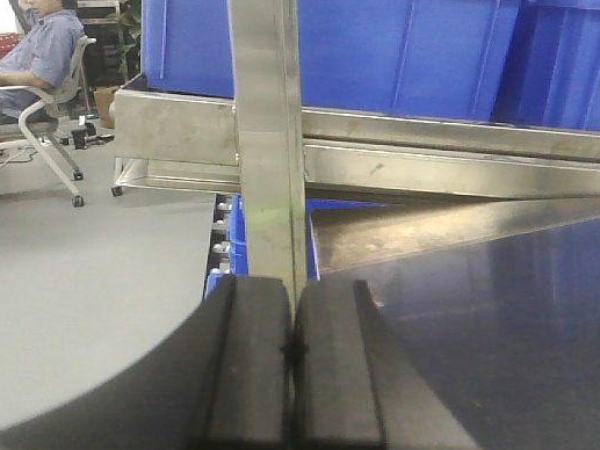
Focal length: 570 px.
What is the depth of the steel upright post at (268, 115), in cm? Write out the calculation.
True size: about 6.4 cm
Endpoints: (235, 118), (301, 114)
Size in the image = sqrt((301 - 235)^2 + (118 - 114)^2) = 66 px
Distance = focal length * true size / size in the image = 570 * 6.4 / 66 = 55.3 cm
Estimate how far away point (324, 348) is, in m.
0.089
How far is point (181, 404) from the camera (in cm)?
7.2
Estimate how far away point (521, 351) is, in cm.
35.0
